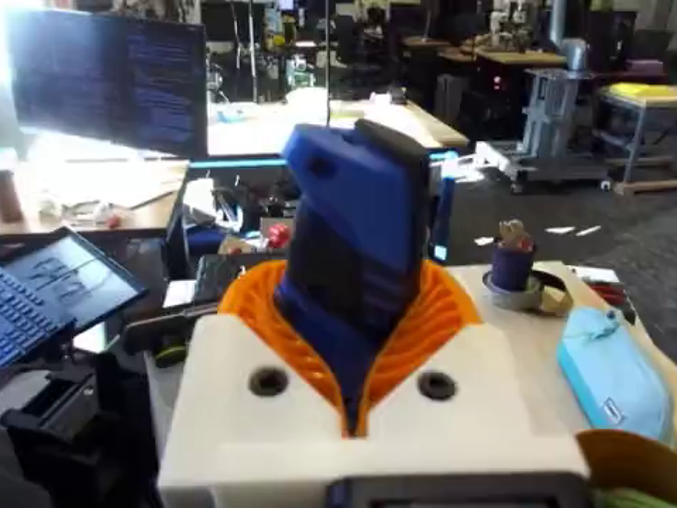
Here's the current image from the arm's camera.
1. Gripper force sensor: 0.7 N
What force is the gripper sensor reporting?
The gripper force sensor reads 0.7 N.
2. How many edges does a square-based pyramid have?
Eight edges.
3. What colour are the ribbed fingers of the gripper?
The ribbed gripper fingers are orange.
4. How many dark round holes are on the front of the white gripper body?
Two holes.
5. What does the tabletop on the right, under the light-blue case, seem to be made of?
It looks like it is made of pale wood or a wood-like laminate.
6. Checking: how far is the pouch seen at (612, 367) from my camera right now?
about 0.66 metres
